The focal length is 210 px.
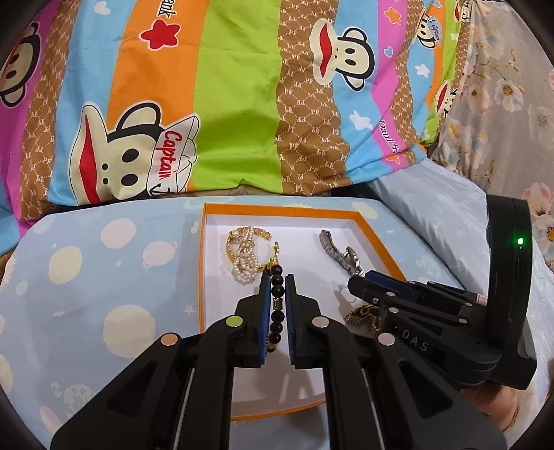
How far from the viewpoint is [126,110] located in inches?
8.26

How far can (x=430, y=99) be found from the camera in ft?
1.883

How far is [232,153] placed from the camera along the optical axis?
0.319 m

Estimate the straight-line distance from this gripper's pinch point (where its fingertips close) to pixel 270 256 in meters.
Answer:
0.097

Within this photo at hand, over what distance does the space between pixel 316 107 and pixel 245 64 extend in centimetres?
15.9

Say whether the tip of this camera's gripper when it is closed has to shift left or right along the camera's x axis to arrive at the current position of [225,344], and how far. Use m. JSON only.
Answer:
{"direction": "left", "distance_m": 0.017}

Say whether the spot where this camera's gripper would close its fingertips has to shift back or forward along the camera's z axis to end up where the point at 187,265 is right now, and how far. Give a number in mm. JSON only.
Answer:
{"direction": "forward", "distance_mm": 61}

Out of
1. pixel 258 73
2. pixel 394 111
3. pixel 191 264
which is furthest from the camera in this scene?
pixel 394 111

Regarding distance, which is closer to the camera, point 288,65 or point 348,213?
point 348,213

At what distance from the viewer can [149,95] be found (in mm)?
222

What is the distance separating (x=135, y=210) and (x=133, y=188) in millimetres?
47

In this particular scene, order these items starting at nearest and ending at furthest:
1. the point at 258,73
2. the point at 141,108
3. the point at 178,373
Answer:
the point at 178,373, the point at 141,108, the point at 258,73

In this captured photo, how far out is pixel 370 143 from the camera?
43.1cm

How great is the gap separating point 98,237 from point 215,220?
0.148m

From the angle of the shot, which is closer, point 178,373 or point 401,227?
point 178,373

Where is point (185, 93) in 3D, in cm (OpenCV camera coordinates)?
(-13.5, -19.3, 25.0)

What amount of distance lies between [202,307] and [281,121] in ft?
1.040

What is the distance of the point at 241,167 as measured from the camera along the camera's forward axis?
1.062 feet

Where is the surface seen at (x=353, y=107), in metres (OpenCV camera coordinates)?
(0.173, -0.263, 0.407)

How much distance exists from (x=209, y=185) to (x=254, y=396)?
27.2 cm

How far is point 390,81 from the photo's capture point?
444mm

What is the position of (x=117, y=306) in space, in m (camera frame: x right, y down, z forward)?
(-0.138, 0.071, 0.137)

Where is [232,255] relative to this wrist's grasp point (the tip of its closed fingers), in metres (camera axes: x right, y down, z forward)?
(-0.044, -0.003, 0.081)

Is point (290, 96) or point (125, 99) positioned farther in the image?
point (290, 96)

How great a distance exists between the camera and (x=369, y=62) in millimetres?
380

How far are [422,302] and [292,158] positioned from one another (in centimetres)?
29.6

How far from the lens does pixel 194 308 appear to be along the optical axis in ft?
0.528
